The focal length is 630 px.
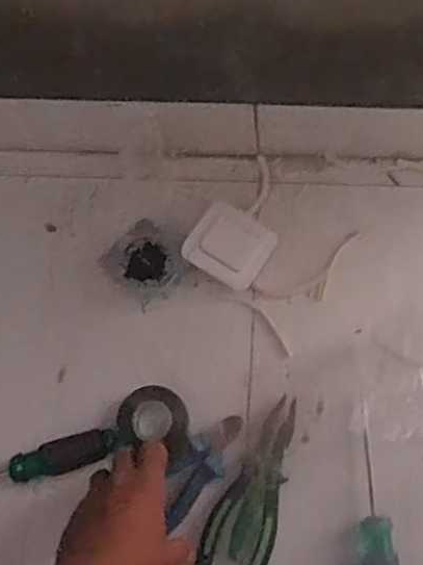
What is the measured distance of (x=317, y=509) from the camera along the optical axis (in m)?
0.601

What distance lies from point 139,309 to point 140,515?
0.743ft

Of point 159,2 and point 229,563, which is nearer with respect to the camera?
point 159,2

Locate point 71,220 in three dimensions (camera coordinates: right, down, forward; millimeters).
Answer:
(-151, -69, 713)

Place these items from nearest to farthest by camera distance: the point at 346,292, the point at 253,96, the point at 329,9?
the point at 329,9, the point at 253,96, the point at 346,292

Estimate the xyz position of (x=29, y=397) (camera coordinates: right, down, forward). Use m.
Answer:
(-0.182, 0.117, 0.666)

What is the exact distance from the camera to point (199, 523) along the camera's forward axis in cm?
58.3

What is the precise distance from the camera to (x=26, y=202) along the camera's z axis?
728 millimetres

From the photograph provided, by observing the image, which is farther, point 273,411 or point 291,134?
point 291,134

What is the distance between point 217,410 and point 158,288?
140 millimetres

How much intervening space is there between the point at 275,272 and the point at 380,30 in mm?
270

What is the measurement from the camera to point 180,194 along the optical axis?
27.18 inches

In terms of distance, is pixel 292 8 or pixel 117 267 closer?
pixel 292 8

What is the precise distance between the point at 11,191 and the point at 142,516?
401 mm

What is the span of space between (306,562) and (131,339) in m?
0.277

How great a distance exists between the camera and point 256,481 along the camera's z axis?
1.930 ft

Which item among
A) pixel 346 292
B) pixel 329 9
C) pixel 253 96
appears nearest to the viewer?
pixel 329 9

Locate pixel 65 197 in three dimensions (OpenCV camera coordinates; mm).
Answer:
(-159, -95, 723)

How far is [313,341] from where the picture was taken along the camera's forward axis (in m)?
0.638

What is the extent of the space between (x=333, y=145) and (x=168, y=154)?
17.9cm

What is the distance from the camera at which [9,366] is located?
2.243 ft

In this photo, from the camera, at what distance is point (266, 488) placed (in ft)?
1.929

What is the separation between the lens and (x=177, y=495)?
1.920 feet
